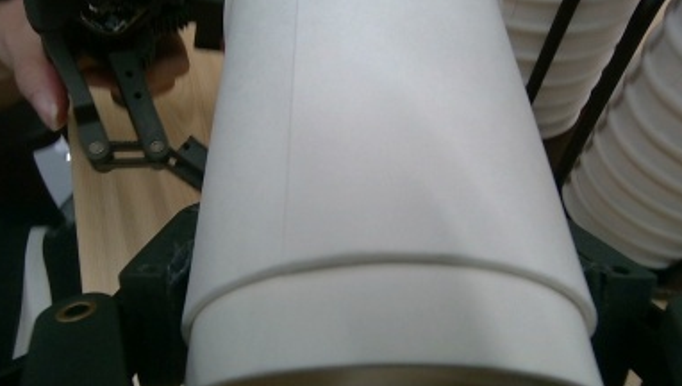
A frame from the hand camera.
Prompt: How far off is the surface at (x=13, y=277) from whoever took this picture?
Response: 295 mm

Prompt: How far off is the surface at (x=91, y=311) from whoever took this picture?
Response: 62 mm

Prompt: How far off is the cup at (x=381, y=208) from whoever took this picture?
Response: 55 mm

Prompt: How far off is the surface at (x=629, y=27) from whoever took this picture?
Response: 149 mm

